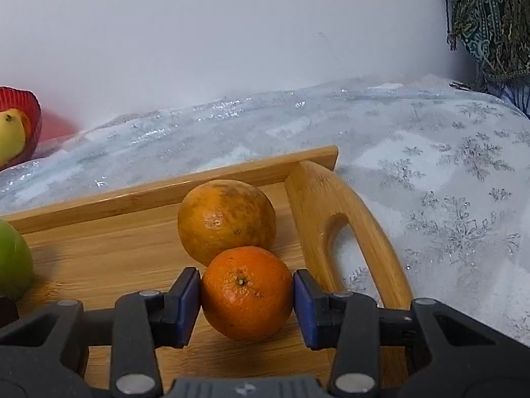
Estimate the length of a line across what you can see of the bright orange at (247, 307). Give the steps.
True size ≈ 3.7 cm
Opposite edges: (247, 246), (247, 342)
Size in the image = 342 - 246 = 96 px
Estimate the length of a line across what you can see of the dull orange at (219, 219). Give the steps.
True size ≈ 5.3 cm
Opposite edges: (178, 231), (272, 206)
Size in the image = √((272 - 178)² + (231 - 206)²) = 97 px
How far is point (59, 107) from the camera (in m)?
0.628
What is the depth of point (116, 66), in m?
0.597
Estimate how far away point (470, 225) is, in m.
0.215
